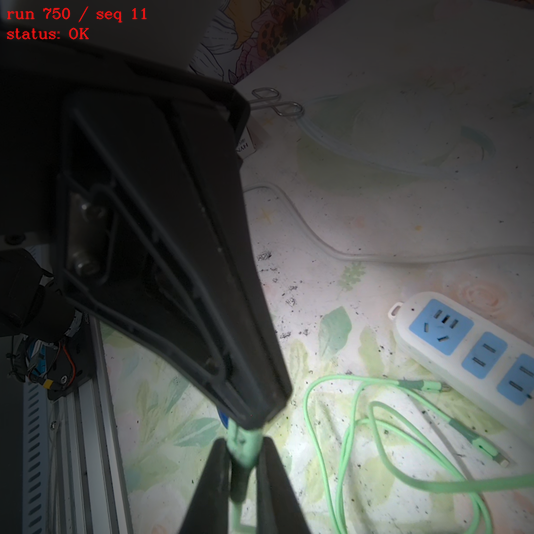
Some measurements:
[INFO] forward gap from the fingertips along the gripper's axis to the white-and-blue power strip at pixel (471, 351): 0.121 metres
